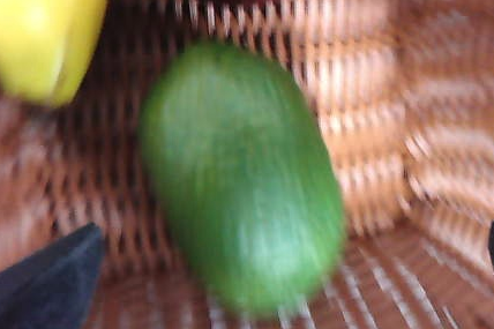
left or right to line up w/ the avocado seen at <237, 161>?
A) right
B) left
B
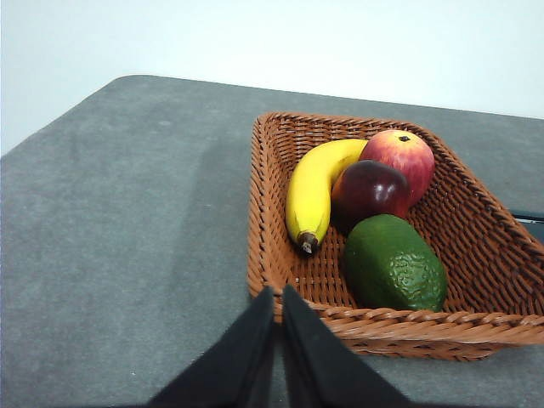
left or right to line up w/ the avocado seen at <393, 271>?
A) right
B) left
A
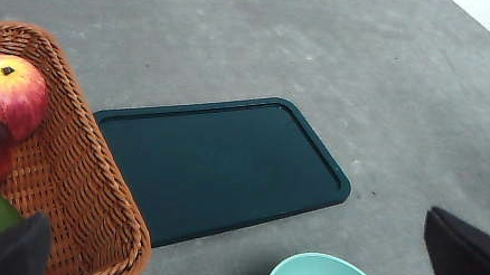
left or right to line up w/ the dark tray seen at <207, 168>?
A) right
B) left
B
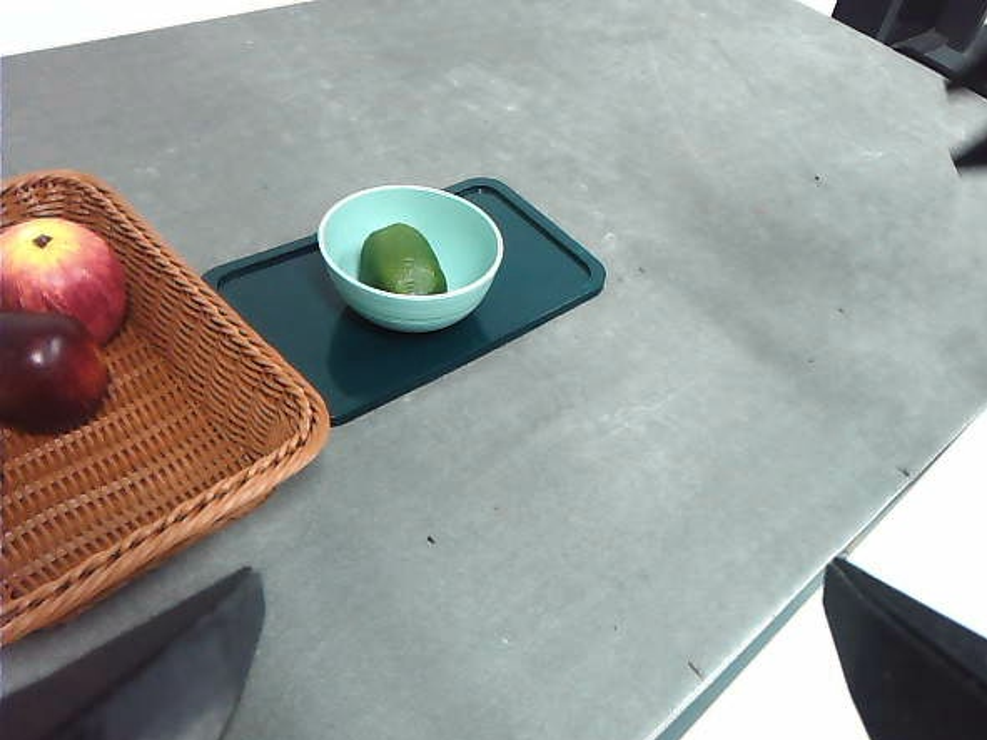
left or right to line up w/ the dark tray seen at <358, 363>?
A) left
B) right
A
